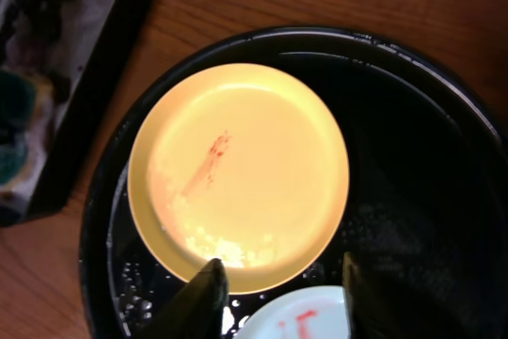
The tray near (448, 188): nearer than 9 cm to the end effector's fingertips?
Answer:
No.
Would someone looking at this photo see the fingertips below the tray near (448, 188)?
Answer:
Yes.
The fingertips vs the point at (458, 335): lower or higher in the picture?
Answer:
Higher.
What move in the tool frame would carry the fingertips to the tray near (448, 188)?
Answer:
12.7 cm right / 3.6 cm down / 12.7 cm forward.
